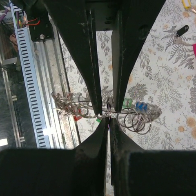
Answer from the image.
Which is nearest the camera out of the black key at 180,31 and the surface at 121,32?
the surface at 121,32
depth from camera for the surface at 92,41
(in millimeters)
100 mm
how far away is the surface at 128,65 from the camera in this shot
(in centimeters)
11.5 cm
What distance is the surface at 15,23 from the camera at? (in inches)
20.9 in
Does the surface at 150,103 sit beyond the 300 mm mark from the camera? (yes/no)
yes
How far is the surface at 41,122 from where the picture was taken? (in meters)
0.510 m
